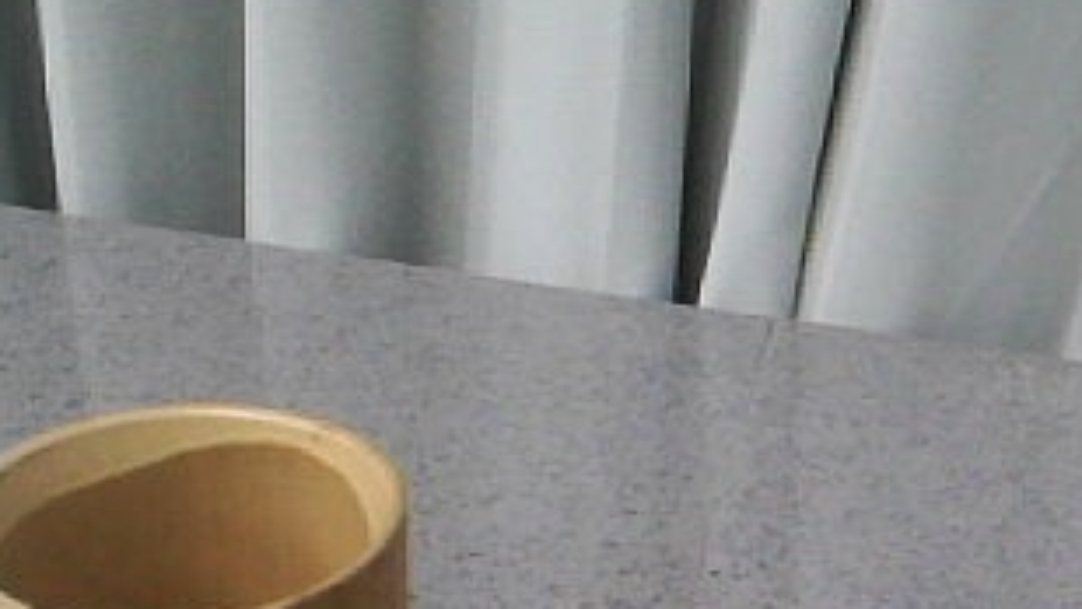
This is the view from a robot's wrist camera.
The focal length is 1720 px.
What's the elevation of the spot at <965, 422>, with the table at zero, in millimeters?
Roughly 0 millimetres.
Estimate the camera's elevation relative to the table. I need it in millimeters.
Roughly 297 millimetres.
